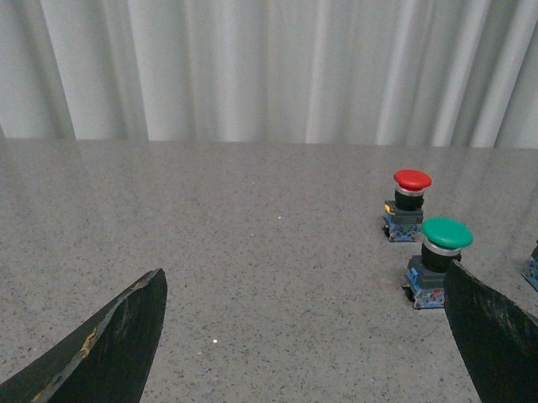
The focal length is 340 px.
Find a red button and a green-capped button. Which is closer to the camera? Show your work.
Red button: pixel (412, 180), depth ≈ 34.9 cm
Green-capped button: pixel (447, 232), depth ≈ 26.5 cm
Comparison: 26.5 < 34.9
Closer to the camera: green-capped button
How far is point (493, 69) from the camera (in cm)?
61.3
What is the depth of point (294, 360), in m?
0.248
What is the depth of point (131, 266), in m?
0.338
